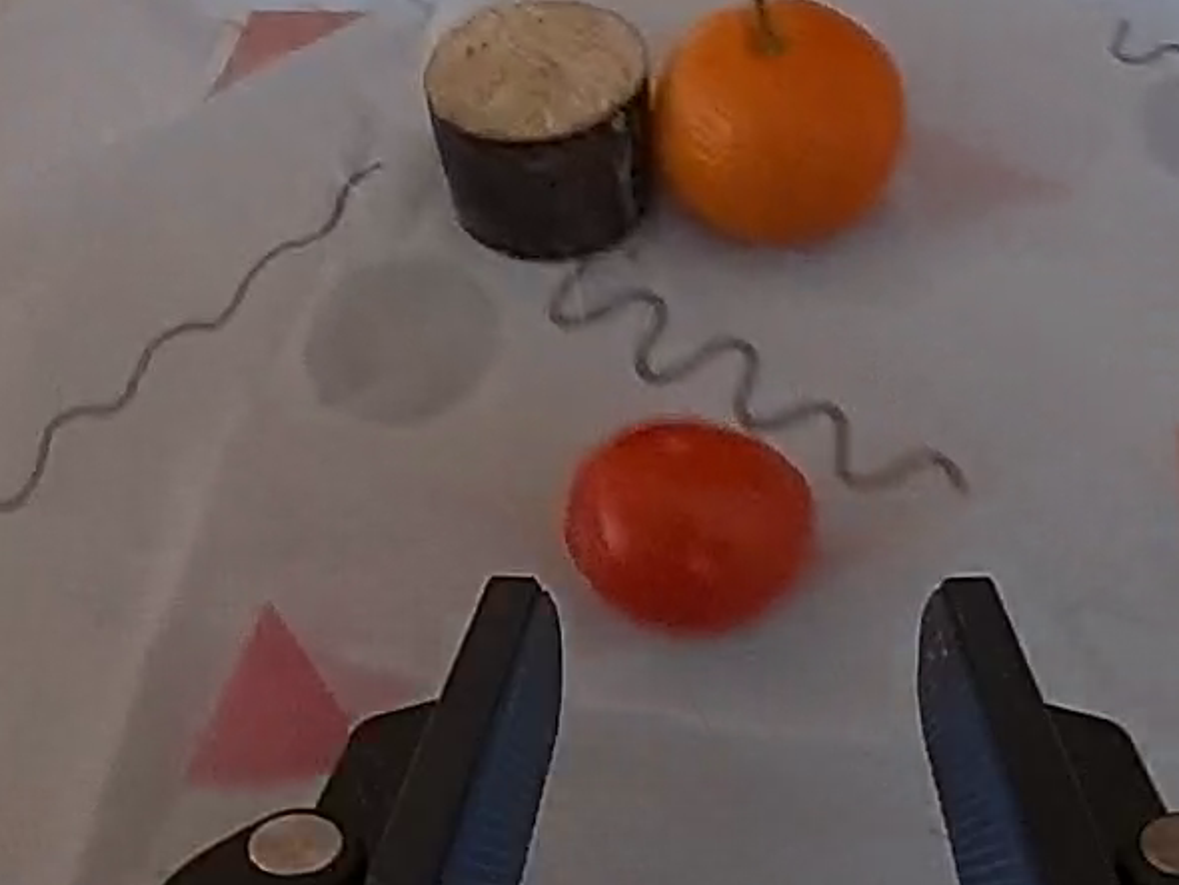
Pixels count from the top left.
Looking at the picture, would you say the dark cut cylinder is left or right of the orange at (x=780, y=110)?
Left.
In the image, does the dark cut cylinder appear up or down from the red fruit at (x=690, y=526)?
Up.
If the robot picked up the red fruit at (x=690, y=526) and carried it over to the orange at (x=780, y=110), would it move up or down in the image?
Up.
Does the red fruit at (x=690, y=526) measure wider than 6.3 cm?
No.
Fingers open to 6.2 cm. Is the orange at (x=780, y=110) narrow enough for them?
Yes.
